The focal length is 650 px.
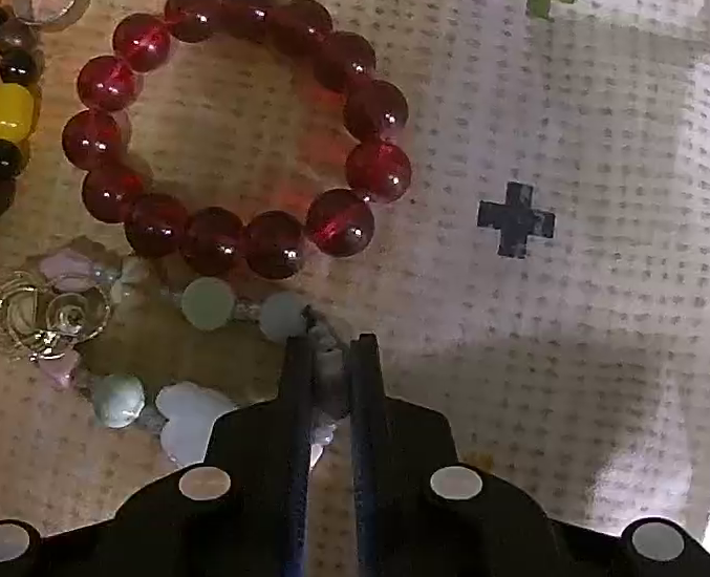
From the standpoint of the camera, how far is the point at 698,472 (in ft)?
0.39

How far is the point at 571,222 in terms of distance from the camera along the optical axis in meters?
0.13

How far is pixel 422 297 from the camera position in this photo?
12.6cm

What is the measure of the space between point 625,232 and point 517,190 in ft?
0.08

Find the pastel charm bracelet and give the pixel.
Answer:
[133,350]

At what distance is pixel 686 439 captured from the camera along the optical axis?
11.9 centimetres

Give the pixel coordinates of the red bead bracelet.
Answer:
[238,130]

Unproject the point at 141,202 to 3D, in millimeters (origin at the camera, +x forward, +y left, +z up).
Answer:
(126, 44, 17)

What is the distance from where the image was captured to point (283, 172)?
13.2 cm

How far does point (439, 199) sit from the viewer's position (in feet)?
0.43

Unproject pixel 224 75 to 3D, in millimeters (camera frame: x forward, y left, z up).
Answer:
(135, 29, 47)

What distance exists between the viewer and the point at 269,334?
4.89 inches

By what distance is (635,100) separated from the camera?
0.430 feet

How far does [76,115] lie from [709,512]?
0.16 meters

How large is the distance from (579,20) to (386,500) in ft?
0.37

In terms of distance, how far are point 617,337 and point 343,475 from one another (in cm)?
6.1
